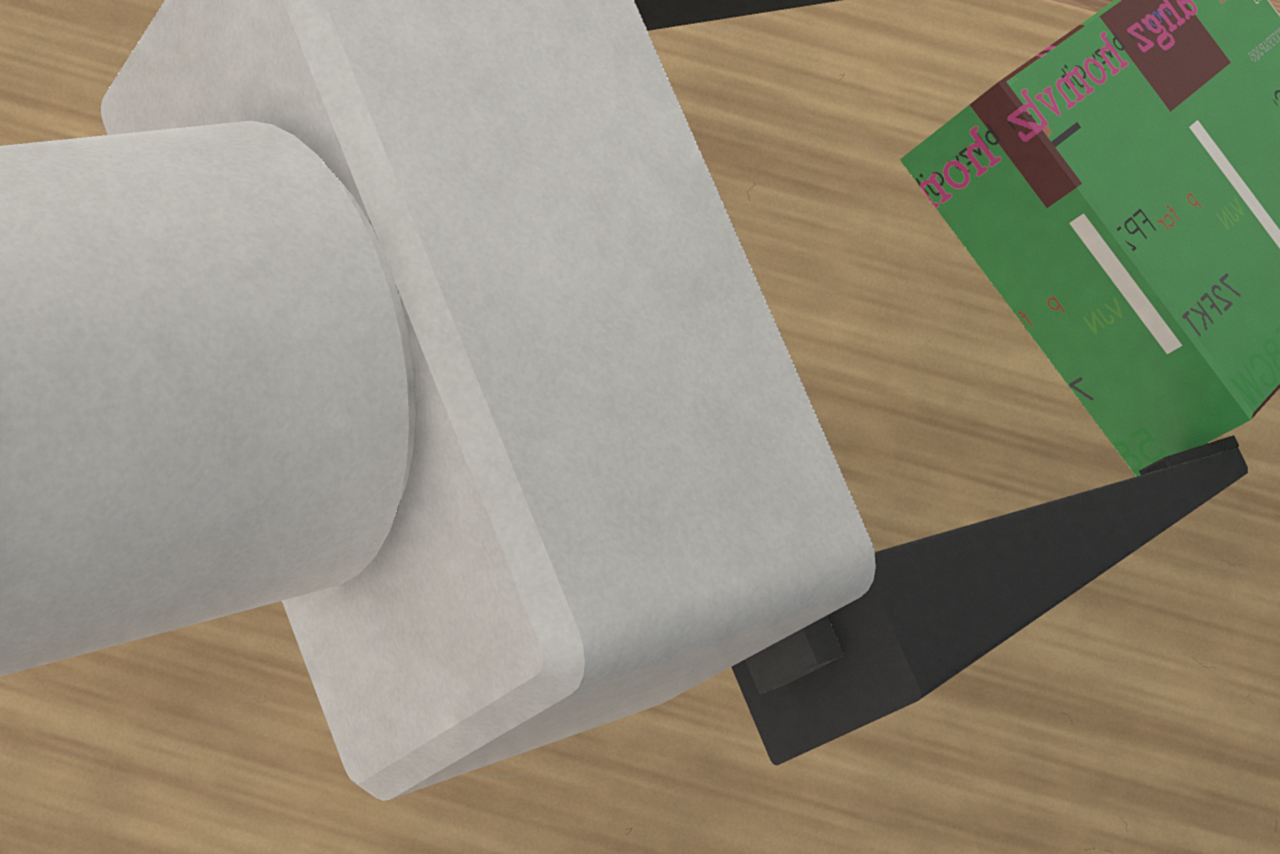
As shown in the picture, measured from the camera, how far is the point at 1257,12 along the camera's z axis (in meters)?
0.386

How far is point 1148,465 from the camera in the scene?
13.38 inches

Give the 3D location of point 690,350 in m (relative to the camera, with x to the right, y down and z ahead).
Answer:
(0.006, -0.009, 0.254)

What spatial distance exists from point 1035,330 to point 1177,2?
0.070 m

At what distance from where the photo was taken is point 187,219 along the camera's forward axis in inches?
8.79

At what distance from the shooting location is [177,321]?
0.711ft

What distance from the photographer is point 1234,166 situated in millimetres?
362

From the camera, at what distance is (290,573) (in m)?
0.238

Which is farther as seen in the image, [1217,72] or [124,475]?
[1217,72]

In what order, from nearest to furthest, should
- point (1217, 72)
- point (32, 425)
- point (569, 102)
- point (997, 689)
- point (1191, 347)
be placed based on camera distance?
1. point (32, 425)
2. point (569, 102)
3. point (1191, 347)
4. point (1217, 72)
5. point (997, 689)

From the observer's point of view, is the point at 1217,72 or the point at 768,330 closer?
the point at 768,330

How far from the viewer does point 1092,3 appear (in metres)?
1.424

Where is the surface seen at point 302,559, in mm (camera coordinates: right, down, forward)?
(-39, 15, 237)

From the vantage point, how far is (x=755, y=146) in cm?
50.7

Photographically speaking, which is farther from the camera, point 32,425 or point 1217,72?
point 1217,72

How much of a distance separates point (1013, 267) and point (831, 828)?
177 mm

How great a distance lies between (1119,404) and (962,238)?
39 millimetres

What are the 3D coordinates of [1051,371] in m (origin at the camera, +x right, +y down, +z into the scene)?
(0.100, -0.014, 0.497)

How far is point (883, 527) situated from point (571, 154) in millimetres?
251

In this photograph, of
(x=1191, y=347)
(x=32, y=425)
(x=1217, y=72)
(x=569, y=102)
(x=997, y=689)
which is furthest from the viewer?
(x=997, y=689)

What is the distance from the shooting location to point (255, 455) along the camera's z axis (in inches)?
8.77

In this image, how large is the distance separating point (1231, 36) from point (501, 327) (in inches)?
7.75

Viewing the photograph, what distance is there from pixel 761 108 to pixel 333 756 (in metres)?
0.189
